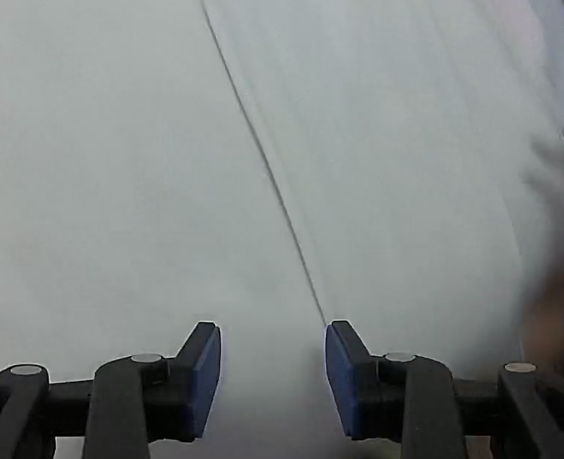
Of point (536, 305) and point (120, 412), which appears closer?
point (120, 412)

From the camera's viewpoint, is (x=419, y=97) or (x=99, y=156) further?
(x=419, y=97)

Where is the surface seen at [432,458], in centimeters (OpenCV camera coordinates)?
(2.1, 3.2, 6.9)

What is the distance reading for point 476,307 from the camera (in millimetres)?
233

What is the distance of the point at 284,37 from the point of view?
0.745 ft

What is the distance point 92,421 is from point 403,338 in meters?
0.158

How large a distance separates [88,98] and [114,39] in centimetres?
2.8

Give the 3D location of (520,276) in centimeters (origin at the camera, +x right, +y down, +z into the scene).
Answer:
(11.5, 2.3, 24.7)

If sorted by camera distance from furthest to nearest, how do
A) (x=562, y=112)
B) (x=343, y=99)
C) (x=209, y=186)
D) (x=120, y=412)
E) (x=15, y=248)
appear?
1. (x=562, y=112)
2. (x=343, y=99)
3. (x=209, y=186)
4. (x=15, y=248)
5. (x=120, y=412)

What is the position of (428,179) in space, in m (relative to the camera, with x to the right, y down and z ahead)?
(0.065, -0.022, 0.237)

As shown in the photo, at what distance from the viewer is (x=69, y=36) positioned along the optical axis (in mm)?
194

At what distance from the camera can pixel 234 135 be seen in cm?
20.8

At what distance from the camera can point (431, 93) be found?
0.249 m

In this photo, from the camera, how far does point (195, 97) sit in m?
0.206

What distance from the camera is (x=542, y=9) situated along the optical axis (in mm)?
307

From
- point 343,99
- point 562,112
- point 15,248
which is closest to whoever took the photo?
point 15,248

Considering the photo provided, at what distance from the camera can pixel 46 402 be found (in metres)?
0.090

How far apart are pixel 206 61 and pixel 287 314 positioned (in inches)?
4.10

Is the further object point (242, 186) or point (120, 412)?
point (242, 186)

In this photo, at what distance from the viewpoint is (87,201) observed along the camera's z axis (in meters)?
0.183

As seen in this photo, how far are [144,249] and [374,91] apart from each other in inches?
4.84

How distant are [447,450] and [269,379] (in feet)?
0.415

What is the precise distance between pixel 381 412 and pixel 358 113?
155mm
